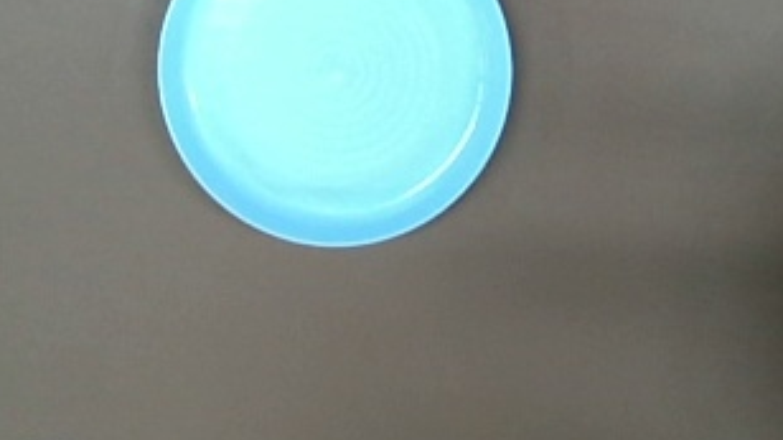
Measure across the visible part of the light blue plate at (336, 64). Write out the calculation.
Actual span ≈ 18.6 cm
Edge pixels: (158, 69), (512, 69)
Span in pixels = 512 − 158 = 354 px
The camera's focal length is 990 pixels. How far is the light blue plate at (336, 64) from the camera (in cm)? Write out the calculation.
Distance from the camera = focal length × actual span / span in pixels = 990 × 18.6 / 354 = 52.0 cm
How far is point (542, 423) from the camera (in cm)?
56.7
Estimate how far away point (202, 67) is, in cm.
52.7
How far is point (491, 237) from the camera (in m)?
0.552
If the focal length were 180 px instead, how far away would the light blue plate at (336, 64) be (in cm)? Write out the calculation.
Distance from the camera = focal length × actual span / span in pixels = 180 × 18.6 / 354 = 9.5 cm
